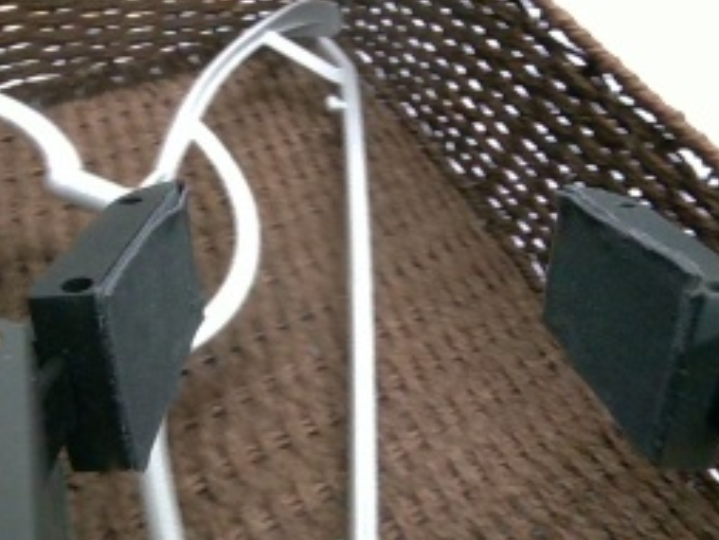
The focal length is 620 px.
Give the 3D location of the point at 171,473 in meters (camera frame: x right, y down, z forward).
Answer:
(-0.071, 0.077, 0.229)

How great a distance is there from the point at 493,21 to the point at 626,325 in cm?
23.9

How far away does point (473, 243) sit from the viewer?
0.335 metres

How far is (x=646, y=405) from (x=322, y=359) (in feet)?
0.631

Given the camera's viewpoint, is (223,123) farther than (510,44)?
Yes

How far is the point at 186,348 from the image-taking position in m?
0.106

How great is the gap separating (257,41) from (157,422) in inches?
12.73

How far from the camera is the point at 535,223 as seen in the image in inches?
12.46

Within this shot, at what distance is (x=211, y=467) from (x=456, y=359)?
121 mm

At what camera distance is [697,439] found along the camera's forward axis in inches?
3.46

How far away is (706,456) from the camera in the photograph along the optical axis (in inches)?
3.50

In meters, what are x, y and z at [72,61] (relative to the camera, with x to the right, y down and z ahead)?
(-0.155, -0.113, 0.330)

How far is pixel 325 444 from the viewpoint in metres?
0.250

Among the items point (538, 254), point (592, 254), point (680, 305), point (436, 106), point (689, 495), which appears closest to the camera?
point (680, 305)

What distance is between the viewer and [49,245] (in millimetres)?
274

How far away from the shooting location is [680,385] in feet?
0.280

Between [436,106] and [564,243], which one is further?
[436,106]

